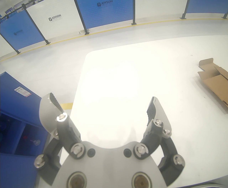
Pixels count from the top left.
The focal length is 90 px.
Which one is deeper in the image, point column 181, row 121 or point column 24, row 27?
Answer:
Point column 24, row 27
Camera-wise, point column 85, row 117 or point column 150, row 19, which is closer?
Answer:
Point column 85, row 117
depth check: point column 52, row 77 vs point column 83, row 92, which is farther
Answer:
Point column 52, row 77
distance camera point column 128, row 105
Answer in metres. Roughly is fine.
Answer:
0.27 metres
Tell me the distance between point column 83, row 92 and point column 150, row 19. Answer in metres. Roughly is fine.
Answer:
3.23 metres
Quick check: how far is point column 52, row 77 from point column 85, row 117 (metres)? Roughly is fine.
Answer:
1.89 metres
